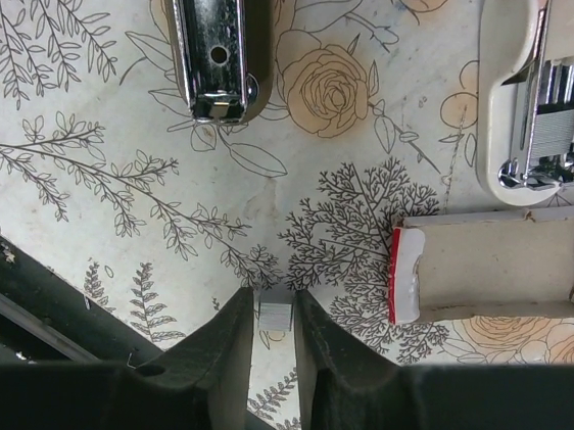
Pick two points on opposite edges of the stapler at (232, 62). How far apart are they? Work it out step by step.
Real span ≈ 2.5 cm
Opposite edges: (174, 62), (272, 62)
Span in pixels = 272 - 174 = 98 px
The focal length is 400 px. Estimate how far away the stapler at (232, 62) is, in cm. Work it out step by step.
Depth = focal length · real span / span in pixels = 400 · 2.5 / 98 = 10.2 cm
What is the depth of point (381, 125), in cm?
12.7
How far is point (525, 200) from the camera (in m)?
0.127
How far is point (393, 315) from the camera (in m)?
0.141
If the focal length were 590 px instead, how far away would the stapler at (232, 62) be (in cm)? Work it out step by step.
Depth = focal length · real span / span in pixels = 590 · 2.5 / 98 = 15.1 cm
